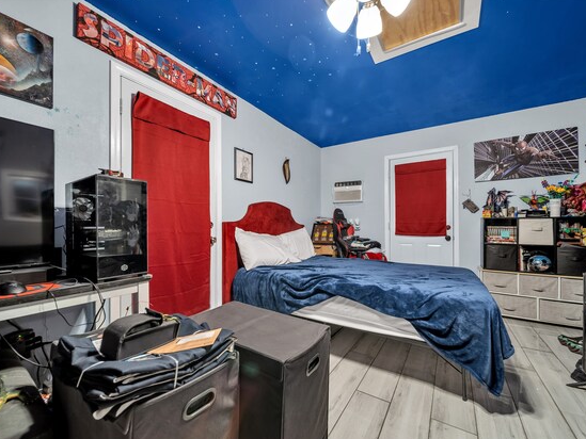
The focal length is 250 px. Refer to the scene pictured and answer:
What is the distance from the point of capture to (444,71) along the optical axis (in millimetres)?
2401

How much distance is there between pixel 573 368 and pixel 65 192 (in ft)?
12.2

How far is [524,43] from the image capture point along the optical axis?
6.58ft

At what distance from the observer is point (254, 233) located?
9.33 feet

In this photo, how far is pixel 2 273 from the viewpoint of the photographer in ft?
3.63

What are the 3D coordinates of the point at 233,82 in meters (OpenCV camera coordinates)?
(-0.61, -1.39, 2.56)

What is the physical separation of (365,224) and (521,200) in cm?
199

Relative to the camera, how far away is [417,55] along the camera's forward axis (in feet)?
7.16

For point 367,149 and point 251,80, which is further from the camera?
point 367,149

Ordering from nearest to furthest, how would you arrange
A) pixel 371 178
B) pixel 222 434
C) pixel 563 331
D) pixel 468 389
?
pixel 222 434
pixel 468 389
pixel 563 331
pixel 371 178

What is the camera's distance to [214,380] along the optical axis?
773 millimetres

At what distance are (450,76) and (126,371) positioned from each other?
10.6 feet

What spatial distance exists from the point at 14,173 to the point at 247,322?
4.39 feet

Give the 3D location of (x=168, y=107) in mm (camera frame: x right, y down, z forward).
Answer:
(-1017, -916, 2045)

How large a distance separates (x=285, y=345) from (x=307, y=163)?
3.60 metres

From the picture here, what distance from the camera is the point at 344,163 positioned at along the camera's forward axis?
4462 mm

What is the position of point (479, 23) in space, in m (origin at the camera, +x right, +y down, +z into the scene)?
(1.34, -1.40, 1.81)

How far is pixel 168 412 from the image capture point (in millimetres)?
655

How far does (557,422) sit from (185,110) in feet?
10.9

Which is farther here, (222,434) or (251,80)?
(251,80)

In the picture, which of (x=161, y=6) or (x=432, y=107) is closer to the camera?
(x=161, y=6)

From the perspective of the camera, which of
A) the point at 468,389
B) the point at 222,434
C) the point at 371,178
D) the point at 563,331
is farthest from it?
the point at 371,178

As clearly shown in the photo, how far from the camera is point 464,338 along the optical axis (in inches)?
58.6
